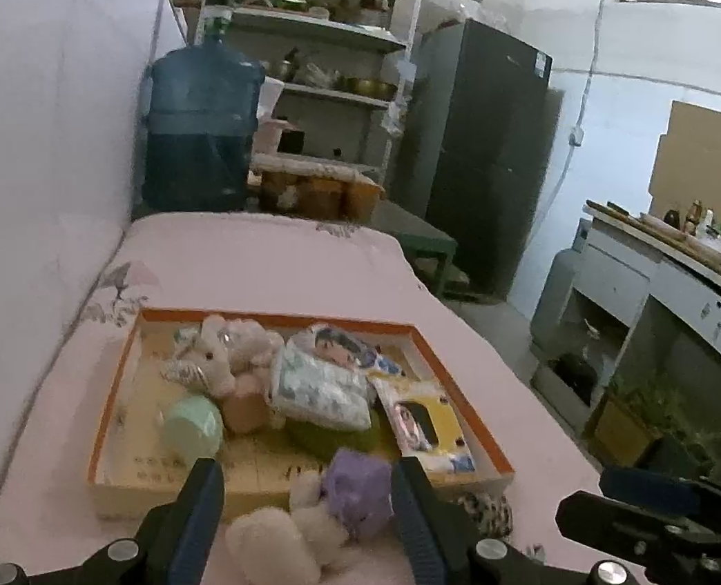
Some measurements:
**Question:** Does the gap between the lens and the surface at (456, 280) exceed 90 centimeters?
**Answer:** yes

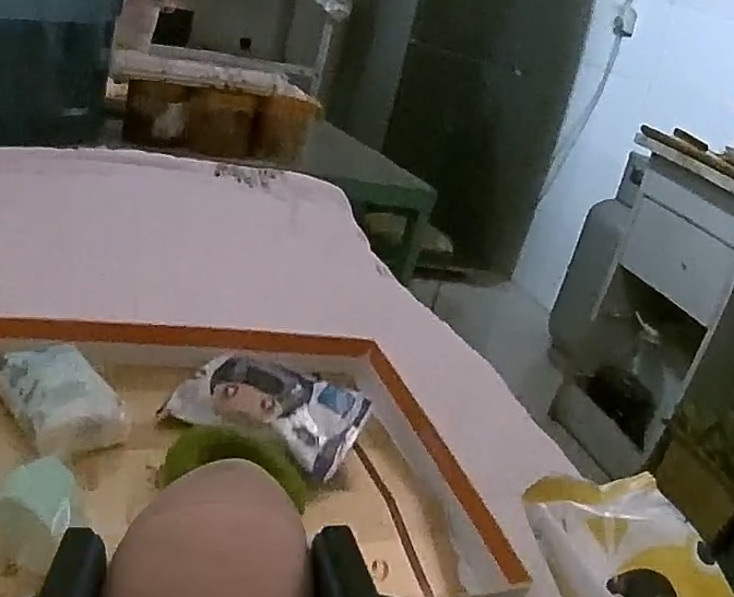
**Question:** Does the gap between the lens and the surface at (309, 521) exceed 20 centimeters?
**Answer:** yes

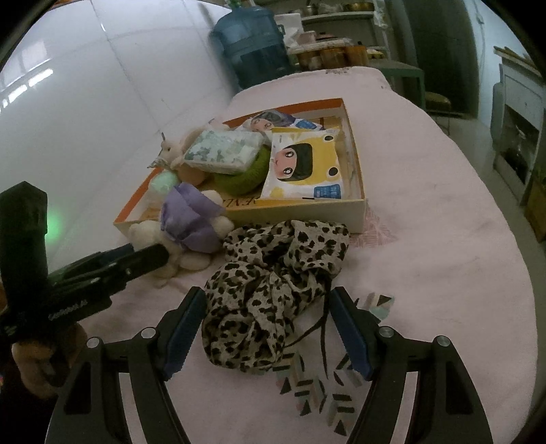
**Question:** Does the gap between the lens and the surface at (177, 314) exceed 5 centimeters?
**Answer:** yes

